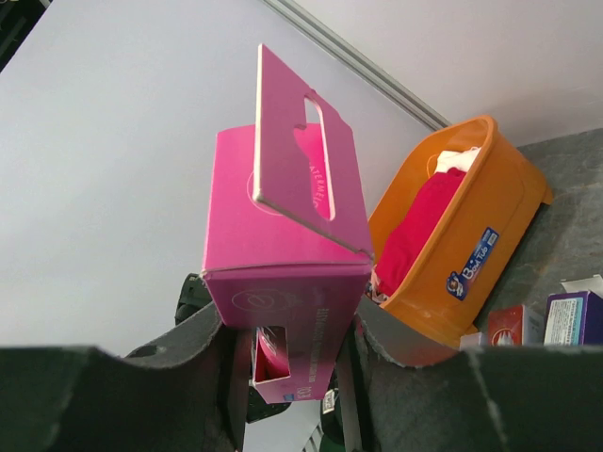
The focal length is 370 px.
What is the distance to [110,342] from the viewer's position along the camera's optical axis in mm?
737

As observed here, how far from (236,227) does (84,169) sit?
30.15 inches

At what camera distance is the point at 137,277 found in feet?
2.426

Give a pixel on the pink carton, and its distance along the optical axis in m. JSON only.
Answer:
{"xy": [283, 226], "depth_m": 0.073}

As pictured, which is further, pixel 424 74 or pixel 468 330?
pixel 424 74

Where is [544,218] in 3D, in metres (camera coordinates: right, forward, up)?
(0.398, 0.594, 0.013)

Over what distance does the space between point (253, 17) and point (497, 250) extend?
65.4 cm

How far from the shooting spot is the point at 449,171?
697mm

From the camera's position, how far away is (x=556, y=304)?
1.469 feet

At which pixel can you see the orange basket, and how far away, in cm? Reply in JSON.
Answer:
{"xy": [453, 253], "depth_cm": 54.7}

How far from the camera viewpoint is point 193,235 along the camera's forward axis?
29.78 inches

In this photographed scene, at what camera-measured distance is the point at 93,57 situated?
27.86 inches

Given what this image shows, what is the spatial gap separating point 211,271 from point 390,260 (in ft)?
2.192

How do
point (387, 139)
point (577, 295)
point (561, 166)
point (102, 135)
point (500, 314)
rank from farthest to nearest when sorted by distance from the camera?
point (387, 139) > point (102, 135) > point (561, 166) > point (500, 314) > point (577, 295)

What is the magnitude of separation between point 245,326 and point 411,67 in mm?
778

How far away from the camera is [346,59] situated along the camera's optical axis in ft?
2.602

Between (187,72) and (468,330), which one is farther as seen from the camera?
(187,72)

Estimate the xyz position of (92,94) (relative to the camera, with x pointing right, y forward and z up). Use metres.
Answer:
(-0.403, 0.709, 0.257)

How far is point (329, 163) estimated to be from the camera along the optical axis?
8.5 centimetres
